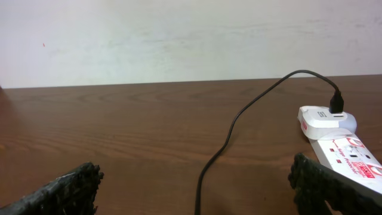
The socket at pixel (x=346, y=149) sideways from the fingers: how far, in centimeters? 22.9 centimeters right
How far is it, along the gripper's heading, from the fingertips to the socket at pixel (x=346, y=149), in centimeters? 15.9 centimeters
